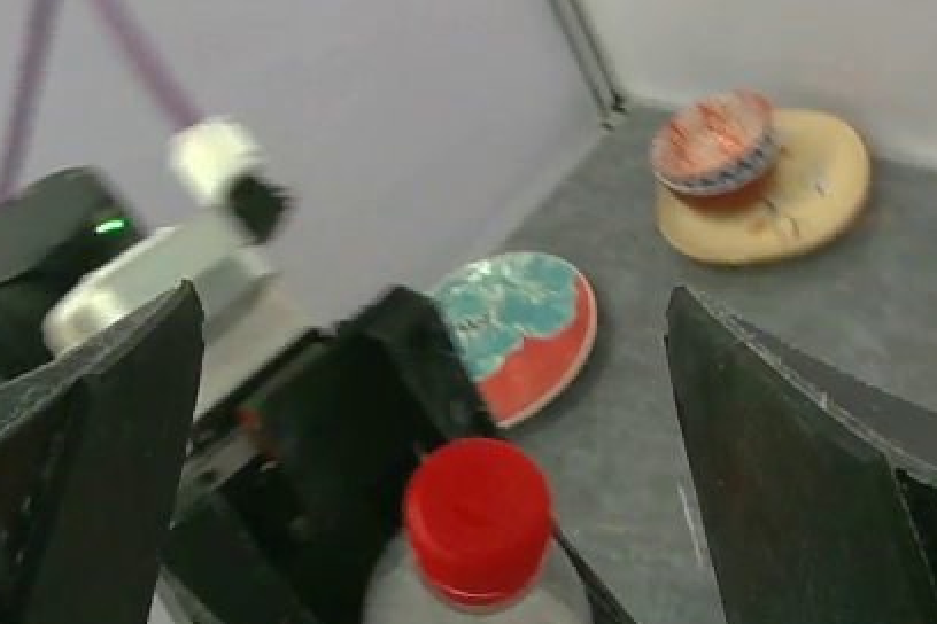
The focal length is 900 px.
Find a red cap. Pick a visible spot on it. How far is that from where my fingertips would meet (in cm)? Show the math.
Where the fingertips would meet: at (434, 308), depth ≈ 14.9 cm
Red cap: at (478, 501), depth ≈ 19.5 cm
Ahead = object depth - fingertip depth = 19.5 - 14.9 = 4.6 cm
Right of the fingertips ≈ 0.9 cm
Down from the fingertips ≈ 4.9 cm
Total distance = √(ahead² + right² + down²) = √(4.6² + 0.9² + 4.9²) = 6.8 cm
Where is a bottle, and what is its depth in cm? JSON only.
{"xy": [478, 618], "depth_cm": 21.0}
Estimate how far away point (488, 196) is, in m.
1.063
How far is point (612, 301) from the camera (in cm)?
85.5
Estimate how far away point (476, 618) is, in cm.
21.1
